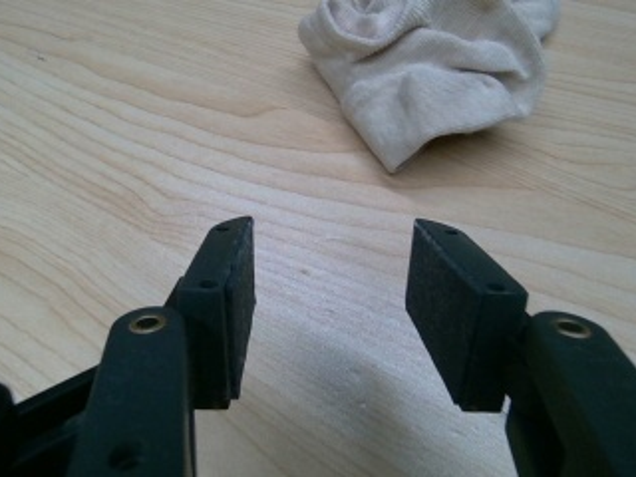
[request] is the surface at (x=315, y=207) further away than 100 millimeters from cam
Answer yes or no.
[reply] yes
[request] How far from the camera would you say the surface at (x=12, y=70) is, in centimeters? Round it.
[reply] 22 centimeters
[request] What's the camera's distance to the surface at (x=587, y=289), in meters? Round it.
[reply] 0.14 meters
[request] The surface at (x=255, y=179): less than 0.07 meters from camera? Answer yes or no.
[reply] no
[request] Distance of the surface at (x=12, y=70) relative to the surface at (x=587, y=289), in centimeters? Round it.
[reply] 28 centimeters
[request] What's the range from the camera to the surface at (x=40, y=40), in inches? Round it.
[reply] 9 inches
